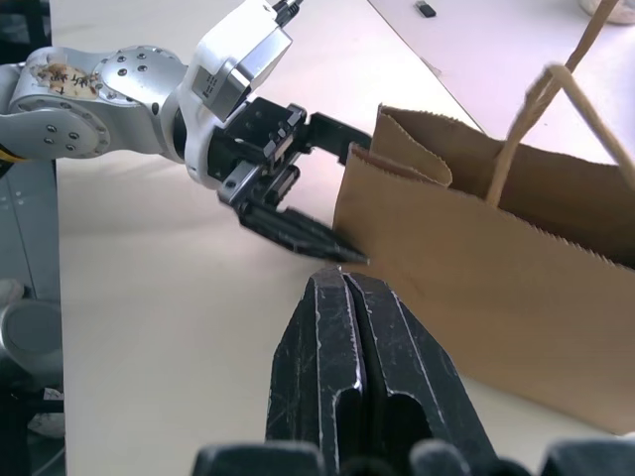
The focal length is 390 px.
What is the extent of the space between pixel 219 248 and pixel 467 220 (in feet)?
0.603

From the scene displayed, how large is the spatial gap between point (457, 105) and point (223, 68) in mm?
295

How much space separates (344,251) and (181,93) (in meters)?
0.121

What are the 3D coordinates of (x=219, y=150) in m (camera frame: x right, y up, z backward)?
(-0.052, 0.049, -0.220)

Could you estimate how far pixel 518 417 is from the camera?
229 mm

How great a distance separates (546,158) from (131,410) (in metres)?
0.261

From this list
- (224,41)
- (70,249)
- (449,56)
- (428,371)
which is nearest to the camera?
(428,371)

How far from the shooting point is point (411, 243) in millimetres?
184

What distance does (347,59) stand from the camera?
431 mm

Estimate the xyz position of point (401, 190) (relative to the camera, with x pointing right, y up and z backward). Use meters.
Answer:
(0.038, 0.020, -0.170)

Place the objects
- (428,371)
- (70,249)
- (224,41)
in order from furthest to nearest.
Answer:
(70,249) → (224,41) → (428,371)

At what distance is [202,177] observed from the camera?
23.2cm

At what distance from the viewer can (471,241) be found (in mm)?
166

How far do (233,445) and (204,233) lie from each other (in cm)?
26.1

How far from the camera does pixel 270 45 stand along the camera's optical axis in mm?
183

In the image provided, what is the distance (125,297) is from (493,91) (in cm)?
40.4

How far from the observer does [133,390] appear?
23.7 cm

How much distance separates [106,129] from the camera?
0.775 feet

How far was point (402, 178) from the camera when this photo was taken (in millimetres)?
168

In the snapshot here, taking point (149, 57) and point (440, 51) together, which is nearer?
point (149, 57)

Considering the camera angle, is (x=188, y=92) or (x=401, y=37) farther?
(x=401, y=37)

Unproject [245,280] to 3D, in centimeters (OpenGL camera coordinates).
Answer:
(-4.7, -3.0, -27.5)

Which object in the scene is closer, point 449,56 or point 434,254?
point 434,254
